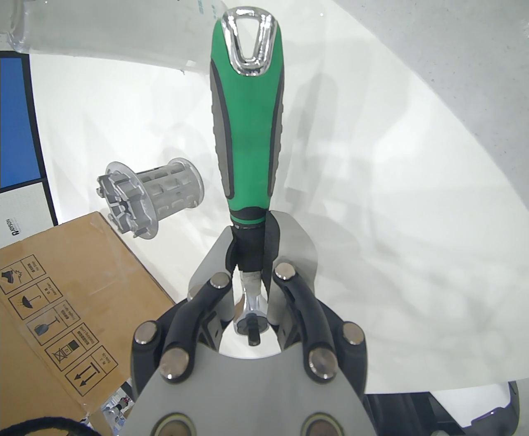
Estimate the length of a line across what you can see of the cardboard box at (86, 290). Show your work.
True size ≈ 25.8 cm
Edges: (86, 215), (86, 413)
Size in the image = 413 - 215 = 198 px
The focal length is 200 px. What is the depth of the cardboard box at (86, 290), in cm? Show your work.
Distance from the camera = focal length × true size / size in the image = 200 × 25.8 / 198 = 26.1 cm
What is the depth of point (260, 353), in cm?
24.7
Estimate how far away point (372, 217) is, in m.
0.112
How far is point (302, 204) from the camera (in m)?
0.132
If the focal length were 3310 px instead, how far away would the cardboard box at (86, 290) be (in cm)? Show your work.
Distance from the camera = focal length × true size / size in the image = 3310 × 25.8 / 198 = 431.3 cm
